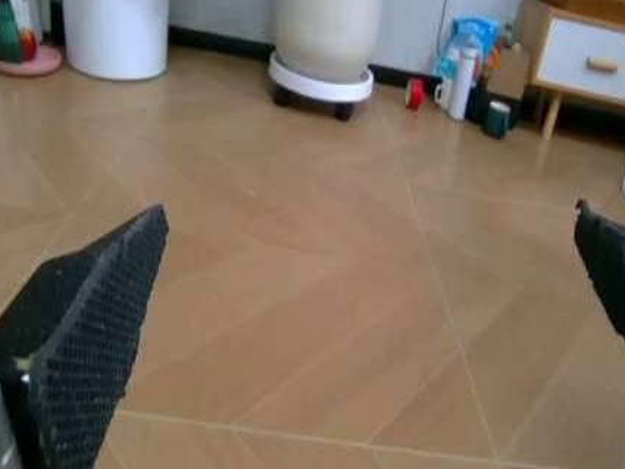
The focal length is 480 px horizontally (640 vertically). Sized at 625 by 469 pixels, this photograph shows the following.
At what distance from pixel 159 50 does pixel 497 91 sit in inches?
51.61

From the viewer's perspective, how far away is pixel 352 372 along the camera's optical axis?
820mm

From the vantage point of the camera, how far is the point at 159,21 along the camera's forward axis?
168.7cm

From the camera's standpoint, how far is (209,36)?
2.085 meters

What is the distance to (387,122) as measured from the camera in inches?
69.66

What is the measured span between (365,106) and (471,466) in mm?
1314

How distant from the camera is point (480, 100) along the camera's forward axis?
6.185ft

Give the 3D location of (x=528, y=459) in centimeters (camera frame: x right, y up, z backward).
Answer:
(34.0, -26.5, -74.5)

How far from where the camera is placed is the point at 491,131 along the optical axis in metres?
1.825

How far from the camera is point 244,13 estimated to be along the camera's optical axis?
2.062 meters

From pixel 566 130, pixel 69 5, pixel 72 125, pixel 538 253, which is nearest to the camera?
pixel 538 253

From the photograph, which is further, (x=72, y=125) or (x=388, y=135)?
(x=388, y=135)

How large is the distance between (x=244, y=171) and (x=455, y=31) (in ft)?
3.878

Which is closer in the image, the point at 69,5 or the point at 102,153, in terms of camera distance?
the point at 102,153

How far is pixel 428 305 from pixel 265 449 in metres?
0.452

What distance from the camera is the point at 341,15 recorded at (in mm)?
1555

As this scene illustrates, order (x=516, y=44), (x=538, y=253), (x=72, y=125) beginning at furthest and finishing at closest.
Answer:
(x=516, y=44) > (x=72, y=125) > (x=538, y=253)

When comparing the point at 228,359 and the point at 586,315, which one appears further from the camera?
the point at 586,315

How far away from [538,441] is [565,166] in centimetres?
119.1

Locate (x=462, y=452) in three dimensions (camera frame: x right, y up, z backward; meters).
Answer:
(0.233, -0.252, -0.737)

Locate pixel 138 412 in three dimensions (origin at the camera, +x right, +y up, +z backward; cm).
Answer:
(-25.2, -19.3, -69.9)

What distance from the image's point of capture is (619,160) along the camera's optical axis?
1861mm

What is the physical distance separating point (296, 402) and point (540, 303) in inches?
24.49
